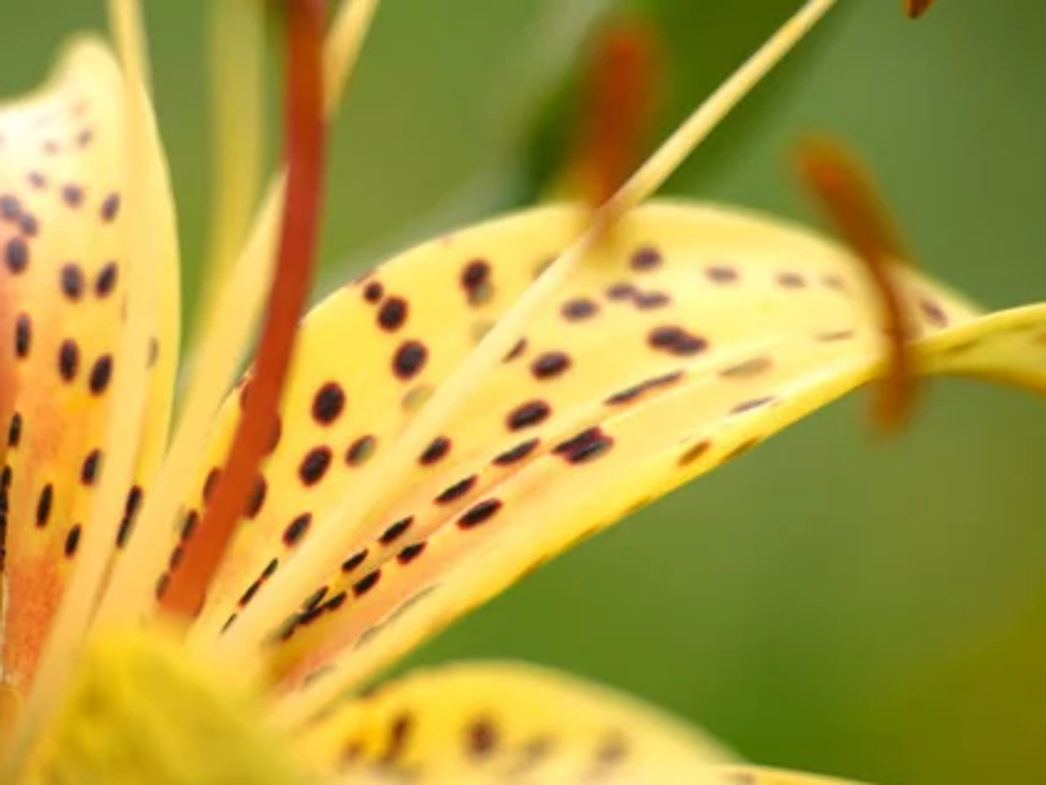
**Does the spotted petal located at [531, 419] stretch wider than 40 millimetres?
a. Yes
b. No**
b

